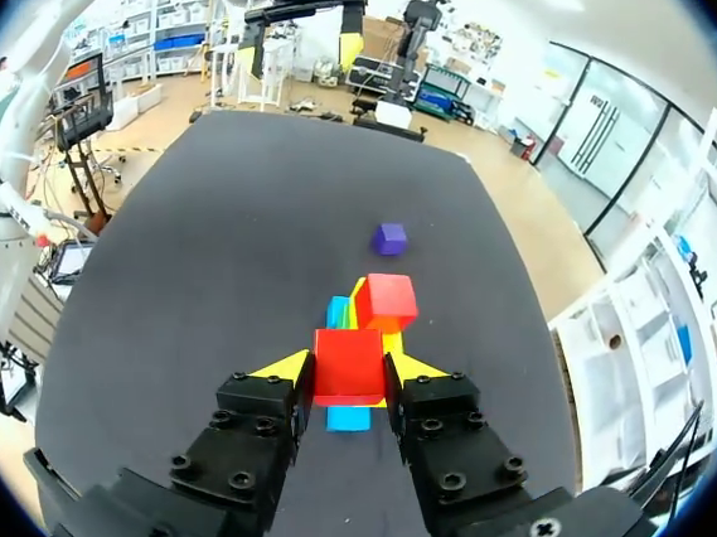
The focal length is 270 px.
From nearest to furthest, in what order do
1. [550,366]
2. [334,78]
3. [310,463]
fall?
1. [310,463]
2. [550,366]
3. [334,78]

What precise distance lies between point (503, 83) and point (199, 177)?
194.33 inches

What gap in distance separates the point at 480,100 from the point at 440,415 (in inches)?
191.16

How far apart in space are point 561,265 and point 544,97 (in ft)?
10.700

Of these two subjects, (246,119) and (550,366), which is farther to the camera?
(246,119)

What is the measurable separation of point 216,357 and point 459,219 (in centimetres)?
42.0

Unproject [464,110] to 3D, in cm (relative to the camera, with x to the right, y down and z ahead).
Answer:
(169.2, -250.0, 345.3)

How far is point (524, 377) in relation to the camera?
27.9cm

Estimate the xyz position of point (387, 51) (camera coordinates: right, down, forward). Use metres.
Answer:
(0.367, -2.721, 2.505)

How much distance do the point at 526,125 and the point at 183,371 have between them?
207.01 inches

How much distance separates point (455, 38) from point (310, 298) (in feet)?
15.007

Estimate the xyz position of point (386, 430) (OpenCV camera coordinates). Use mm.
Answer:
(25, 151, 213)

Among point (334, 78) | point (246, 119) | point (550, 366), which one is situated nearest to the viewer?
point (550, 366)

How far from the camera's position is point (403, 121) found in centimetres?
208.2

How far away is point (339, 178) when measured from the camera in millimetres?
424

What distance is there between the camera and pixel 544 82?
2.799m

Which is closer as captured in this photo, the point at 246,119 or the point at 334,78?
the point at 246,119

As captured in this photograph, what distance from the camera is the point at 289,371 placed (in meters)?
0.085

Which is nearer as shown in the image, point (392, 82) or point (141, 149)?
point (141, 149)

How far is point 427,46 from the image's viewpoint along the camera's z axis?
2.857 metres

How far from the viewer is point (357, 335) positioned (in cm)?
11.0

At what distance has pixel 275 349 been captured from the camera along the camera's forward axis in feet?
0.775

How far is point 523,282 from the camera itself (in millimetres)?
389
